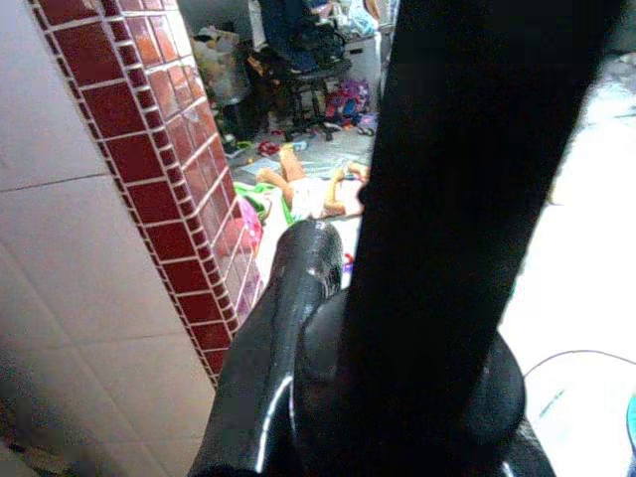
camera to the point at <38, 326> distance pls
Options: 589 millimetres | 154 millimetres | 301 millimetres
589 millimetres
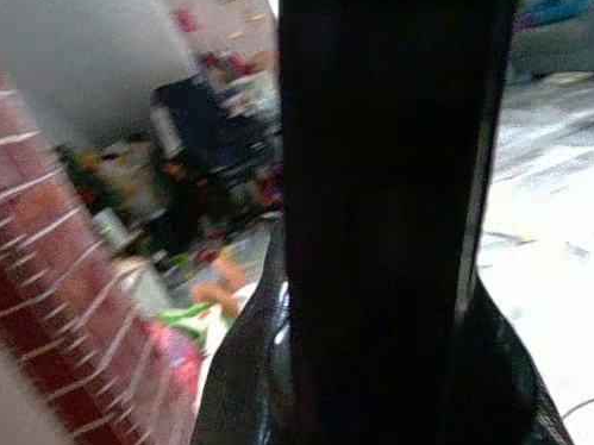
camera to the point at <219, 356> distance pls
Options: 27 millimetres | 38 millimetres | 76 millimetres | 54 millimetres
76 millimetres
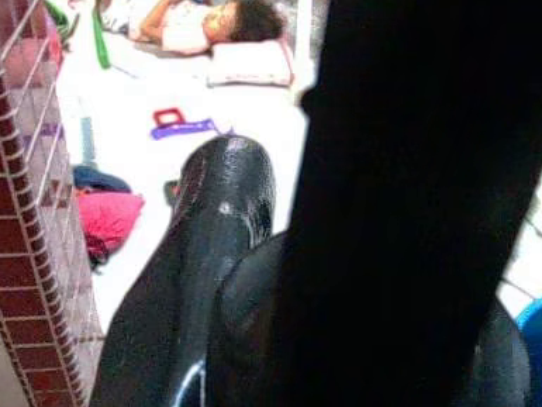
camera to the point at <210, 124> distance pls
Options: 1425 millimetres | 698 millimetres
1425 millimetres
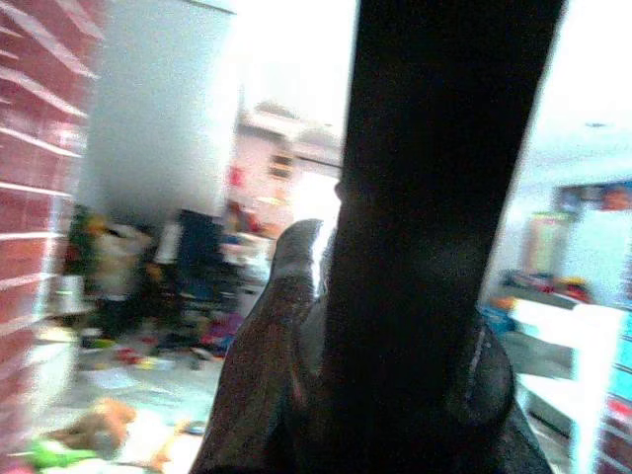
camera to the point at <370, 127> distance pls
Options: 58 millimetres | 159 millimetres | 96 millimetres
58 millimetres
